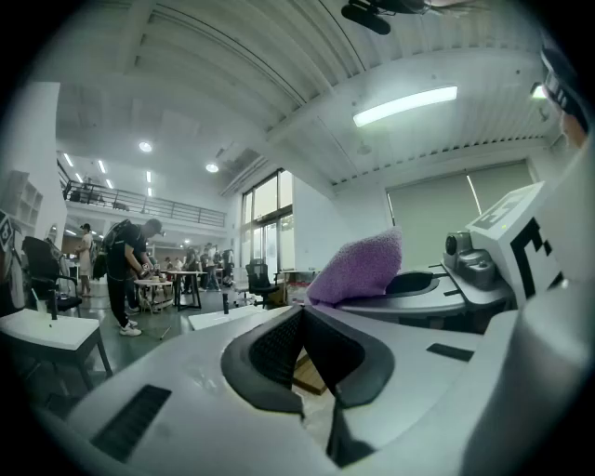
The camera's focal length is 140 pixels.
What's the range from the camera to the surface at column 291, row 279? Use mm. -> Approximately 3182 mm
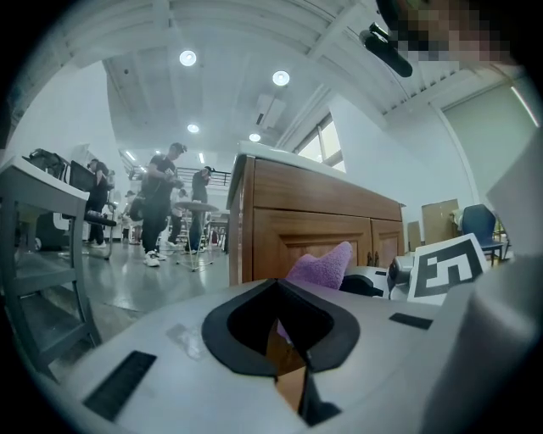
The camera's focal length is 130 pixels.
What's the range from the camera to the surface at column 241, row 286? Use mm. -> Approximately 93 mm
